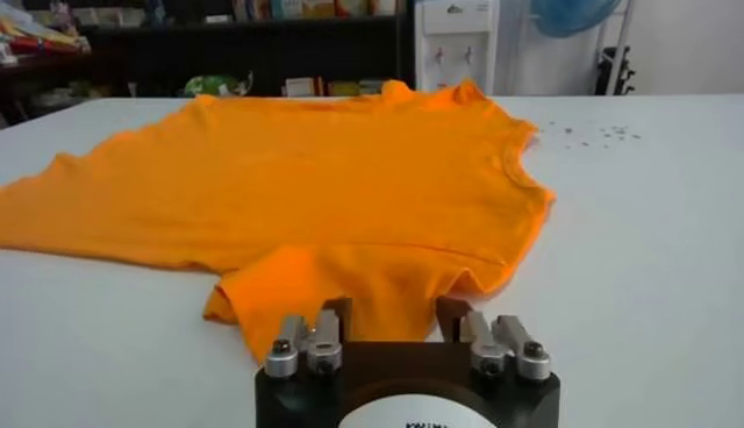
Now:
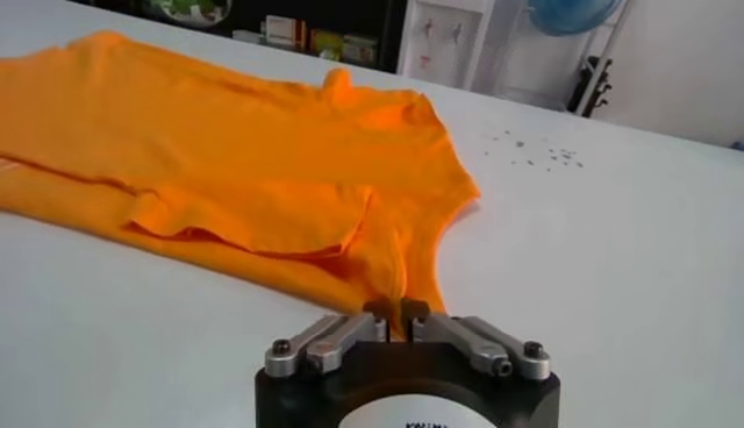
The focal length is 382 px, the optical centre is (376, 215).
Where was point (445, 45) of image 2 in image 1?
[459, 68]
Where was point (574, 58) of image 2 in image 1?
[589, 54]
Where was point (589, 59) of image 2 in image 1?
[606, 51]
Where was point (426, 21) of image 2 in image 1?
[436, 51]
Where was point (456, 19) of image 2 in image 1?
[464, 42]
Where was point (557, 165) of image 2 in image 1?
[613, 141]
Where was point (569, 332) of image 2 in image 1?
[687, 287]
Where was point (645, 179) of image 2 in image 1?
[712, 137]
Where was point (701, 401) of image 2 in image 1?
out of view
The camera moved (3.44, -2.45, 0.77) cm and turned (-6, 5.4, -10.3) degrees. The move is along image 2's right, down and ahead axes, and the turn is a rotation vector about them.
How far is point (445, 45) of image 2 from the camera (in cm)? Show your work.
Match in image 1: (459, 68)
Lens distortion: small
With the camera's turn undone = (459, 68) rotated by (6, -5.4, 10.3) degrees = (454, 38)
Disparity in x = 454 − 445 = 9 px, too small to triangulate
Depth by eye ≈ 142.3 cm
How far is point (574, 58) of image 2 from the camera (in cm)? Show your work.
Match in image 1: (589, 54)
Lens distortion: small
With the camera's turn undone = (589, 54) rotated by (6, -5.4, 10.3) degrees = (581, 53)
Disparity in x = 581 − 574 = 7 px, too small to triangulate
Depth by eye ≈ 164.9 cm
